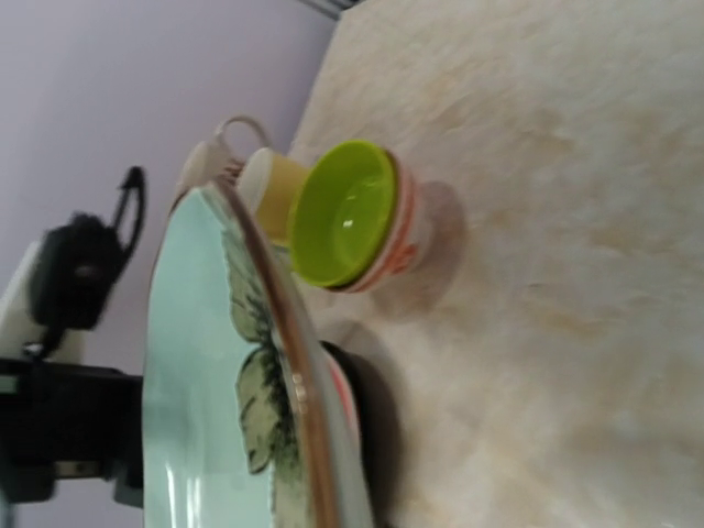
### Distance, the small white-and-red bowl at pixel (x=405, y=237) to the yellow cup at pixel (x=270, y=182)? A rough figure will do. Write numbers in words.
Fifteen centimetres

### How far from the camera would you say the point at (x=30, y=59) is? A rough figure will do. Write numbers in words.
Sixty-one centimetres

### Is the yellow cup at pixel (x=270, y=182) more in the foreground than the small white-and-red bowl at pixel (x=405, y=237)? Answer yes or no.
No

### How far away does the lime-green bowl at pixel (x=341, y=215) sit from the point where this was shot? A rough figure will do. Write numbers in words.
Forty-six centimetres

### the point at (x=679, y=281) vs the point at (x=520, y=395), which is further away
The point at (x=520, y=395)

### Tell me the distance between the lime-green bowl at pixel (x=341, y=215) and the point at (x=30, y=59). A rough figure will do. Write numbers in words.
Forty-six centimetres

